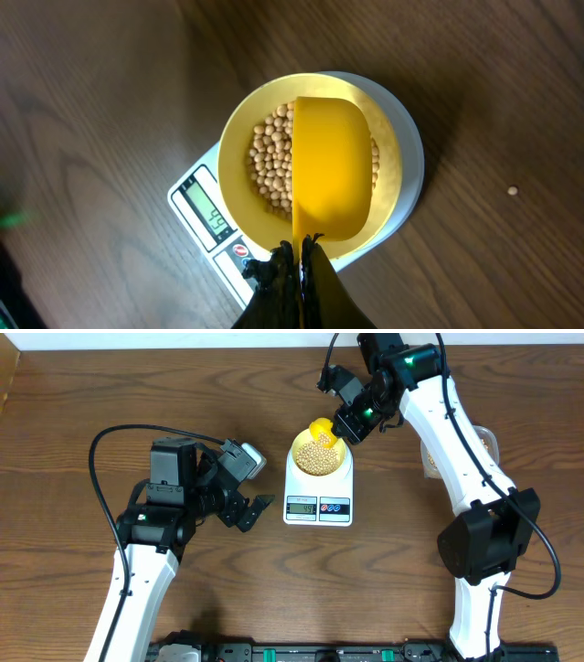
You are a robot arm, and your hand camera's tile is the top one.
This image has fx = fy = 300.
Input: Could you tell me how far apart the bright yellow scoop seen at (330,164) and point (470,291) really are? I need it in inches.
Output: Around 8.3 inches, point to point.
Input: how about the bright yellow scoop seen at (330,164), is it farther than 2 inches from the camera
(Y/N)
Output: Y
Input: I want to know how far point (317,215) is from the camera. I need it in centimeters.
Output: 11.0 centimeters or so.
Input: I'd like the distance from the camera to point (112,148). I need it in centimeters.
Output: Approximately 32.3 centimeters.
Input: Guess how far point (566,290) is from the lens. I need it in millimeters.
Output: The depth is 223 millimeters.
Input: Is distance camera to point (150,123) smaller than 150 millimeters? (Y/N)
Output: N
